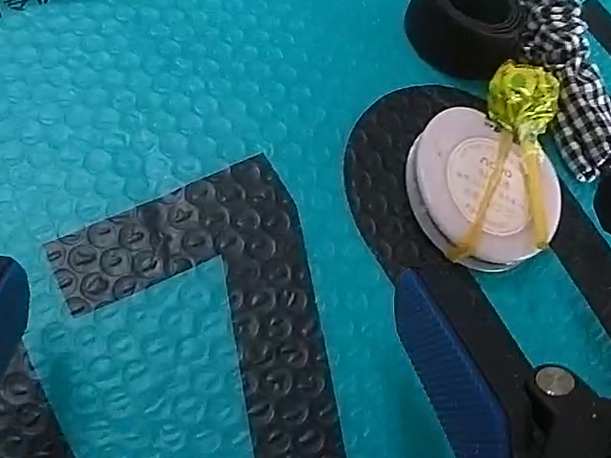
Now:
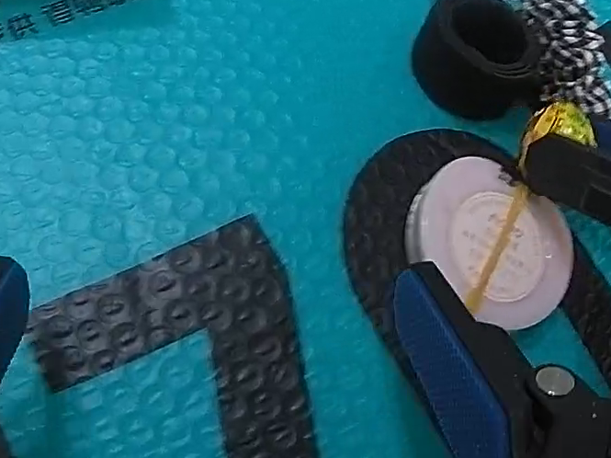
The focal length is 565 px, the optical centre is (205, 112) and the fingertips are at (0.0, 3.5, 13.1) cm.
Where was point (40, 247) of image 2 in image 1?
[66, 183]
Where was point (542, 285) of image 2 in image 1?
[534, 222]
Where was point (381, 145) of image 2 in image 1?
[379, 97]
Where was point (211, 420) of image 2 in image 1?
[228, 341]
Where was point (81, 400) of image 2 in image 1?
[103, 322]
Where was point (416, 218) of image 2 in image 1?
[413, 162]
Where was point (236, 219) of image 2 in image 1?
[247, 158]
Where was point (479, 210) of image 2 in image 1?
[470, 154]
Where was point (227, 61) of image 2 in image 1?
[236, 22]
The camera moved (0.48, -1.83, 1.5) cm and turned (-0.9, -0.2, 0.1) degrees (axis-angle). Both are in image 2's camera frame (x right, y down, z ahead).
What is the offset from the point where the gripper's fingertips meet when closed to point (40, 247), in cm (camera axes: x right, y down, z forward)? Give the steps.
In image 1: (66, 183)
Lens distortion: small
Corrected for the turn = (66, 183) rotated by (0.9, 0.2, -0.1) degrees = (68, 174)
Disparity in y = 174 − 247 = -73 px
Pixels from centre = 174 − 112 = 62 px
Depth = (focal length × move down − pixels from centre × move ahead) / disparity = (565 × (-1.83) − 62 × 1.5) / (-73) = (-1033.95 − 93) / (-73) = -1126.95 / (-73) = 15.4 cm
Right of the camera ≈ -4.7 cm
Down from the camera ≈ 3.9 cm
Offset = (right, down, depth) − fingertips = (-4.7, 3.9, 15.4) − (0.0, 3.5, 13.1) = (-4.7, 0.4, 2.3) cm
Would the fingertips close on that exact spot? no
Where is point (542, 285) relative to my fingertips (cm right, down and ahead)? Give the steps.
In image 1: (534, 222)
Lens distortion: too large to triangulate
Depth by eye ≈ 13.6 cm
Right of the camera ≈ 9.7 cm
Down from the camera ≈ 5.0 cm
Offset = (right, down, depth) − fingertips = (9.7, 5.0, 13.6) − (0.0, 3.5, 13.1) = (9.7, 1.5, 0.5) cm
Would the fingertips close on that exact spot? no
